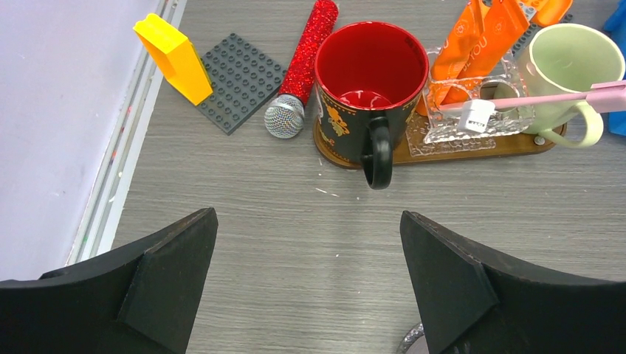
Is it a move to the right to line the TCP up with the brown tray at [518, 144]? (yes/no)
Answer:
Yes.
Is the fingertip distance to the pale green mug shorter than 800 millimeters? (yes/no)
Answer:
Yes.
Say how far the tool tip is from the pink toothbrush. No need to be exact.
Answer:
I'd put it at 248 millimeters.
Range to the brown tray? No need to be exact.
Answer:
Looks like 374 millimeters.
